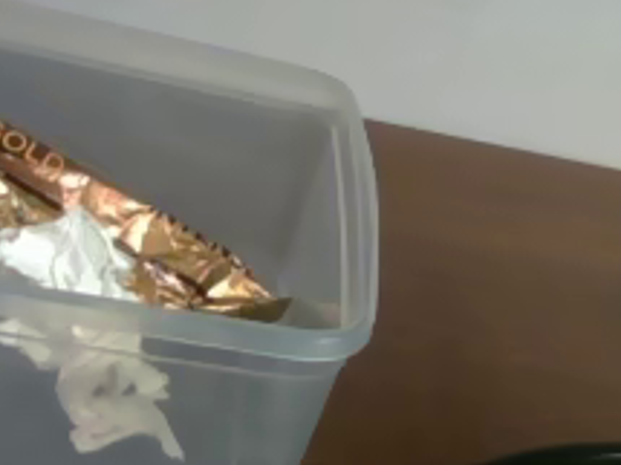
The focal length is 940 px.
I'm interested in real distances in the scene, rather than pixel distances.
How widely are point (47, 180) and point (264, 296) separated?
0.095m

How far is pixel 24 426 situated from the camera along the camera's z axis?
25.5 cm

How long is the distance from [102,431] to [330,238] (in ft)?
0.316

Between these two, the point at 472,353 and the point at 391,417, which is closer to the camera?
the point at 391,417

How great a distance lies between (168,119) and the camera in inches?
15.49

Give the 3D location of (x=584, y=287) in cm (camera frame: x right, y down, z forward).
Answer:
(15.4, 3.1, 51.3)

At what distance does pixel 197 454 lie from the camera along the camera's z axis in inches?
10.32

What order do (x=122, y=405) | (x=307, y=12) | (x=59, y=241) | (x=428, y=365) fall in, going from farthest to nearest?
(x=307, y=12) → (x=428, y=365) → (x=59, y=241) → (x=122, y=405)

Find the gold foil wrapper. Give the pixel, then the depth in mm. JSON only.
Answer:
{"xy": [119, 241], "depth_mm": 372}

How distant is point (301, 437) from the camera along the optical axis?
26.1 cm

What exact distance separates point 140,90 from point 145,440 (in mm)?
173

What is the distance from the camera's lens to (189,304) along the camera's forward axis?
0.377 metres

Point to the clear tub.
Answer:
(310, 298)

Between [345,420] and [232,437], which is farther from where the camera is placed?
[345,420]

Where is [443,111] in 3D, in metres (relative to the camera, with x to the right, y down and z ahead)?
(0.093, -0.084, 0.649)

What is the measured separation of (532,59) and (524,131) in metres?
0.054

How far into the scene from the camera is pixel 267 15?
23.97 inches

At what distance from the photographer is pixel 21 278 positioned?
0.348 metres

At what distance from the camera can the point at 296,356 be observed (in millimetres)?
237
